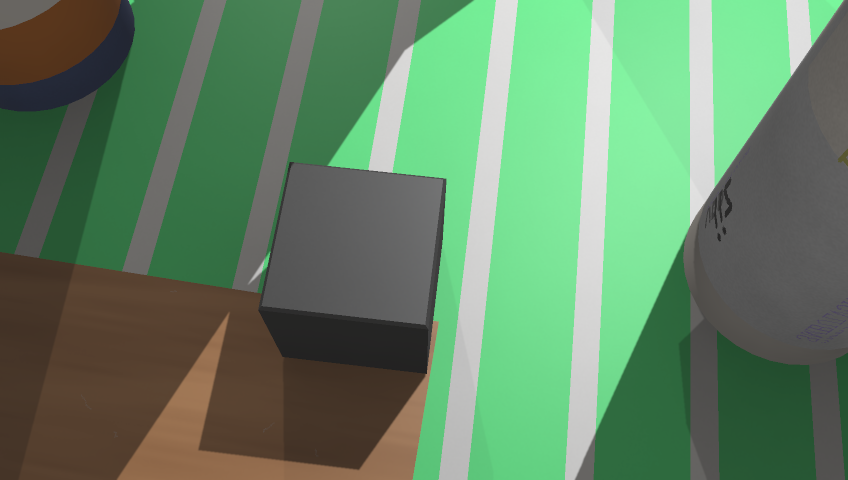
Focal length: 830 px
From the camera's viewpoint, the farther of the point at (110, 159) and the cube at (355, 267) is the point at (110, 159).
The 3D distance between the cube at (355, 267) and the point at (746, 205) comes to 3.8 in.
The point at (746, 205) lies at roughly 8.0 in from the camera.
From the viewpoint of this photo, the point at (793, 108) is 7.0 in away.
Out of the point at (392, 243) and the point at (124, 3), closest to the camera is the point at (392, 243).
